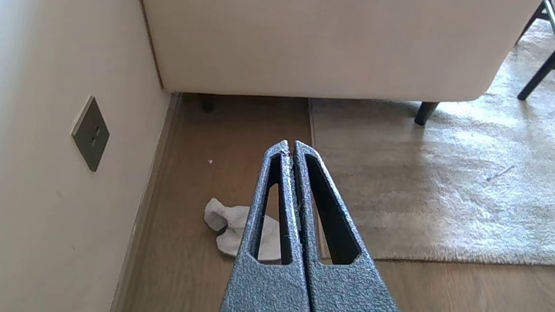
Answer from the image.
The z-distance from the camera to the cloth at x=232, y=229 is 80.6 centimeters.
Weighing point x=239, y=164 against point x=70, y=254 for camera distance, the nearer is point x=70, y=254.
Seen from the camera, of point x=24, y=293 and point x=438, y=6 the further one is point x=438, y=6.
The range from the camera to point x=112, y=298 is 64.8 centimeters.
In this image, point x=309, y=105 is behind point x=95, y=190 by roughly 60.2 centimeters.
A straight line from the cloth at x=232, y=229 to point x=70, y=254 would be 37.1 centimeters long.
The Euclidean distance from point x=24, y=293 to point x=112, y=298 measures 28.6 centimeters.
